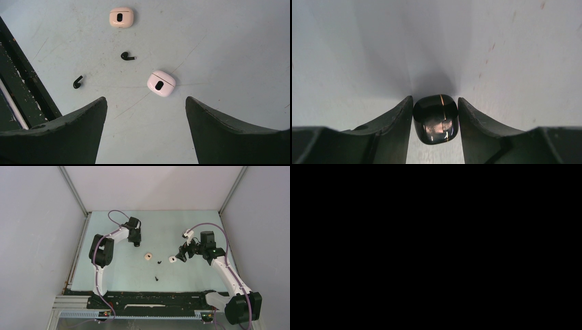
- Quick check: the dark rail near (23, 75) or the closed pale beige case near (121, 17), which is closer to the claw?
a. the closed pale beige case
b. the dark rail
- a. the closed pale beige case
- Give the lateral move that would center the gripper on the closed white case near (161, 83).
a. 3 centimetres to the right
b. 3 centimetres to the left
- a. 3 centimetres to the right
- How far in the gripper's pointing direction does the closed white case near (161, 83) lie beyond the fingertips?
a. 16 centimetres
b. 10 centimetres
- b. 10 centimetres
